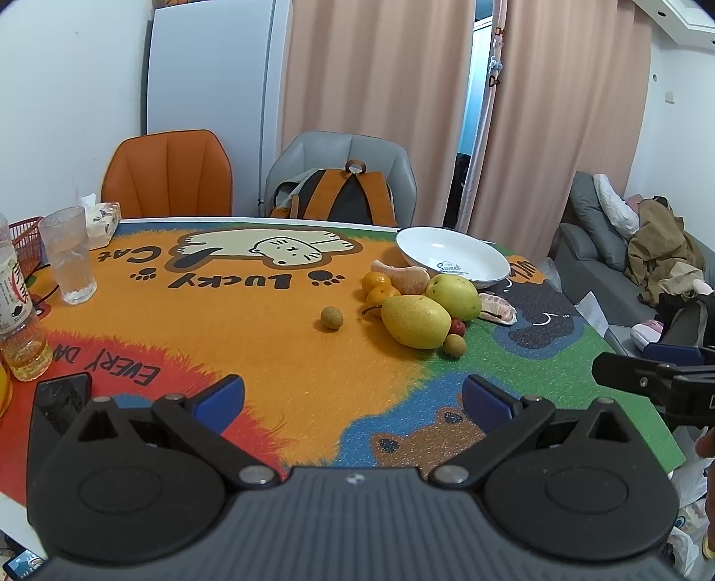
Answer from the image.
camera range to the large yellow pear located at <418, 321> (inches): 14.0
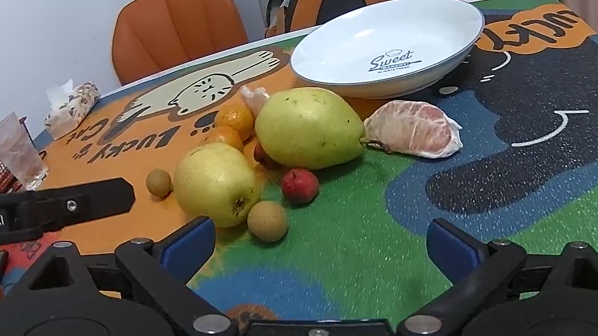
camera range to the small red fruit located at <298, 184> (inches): 9.9
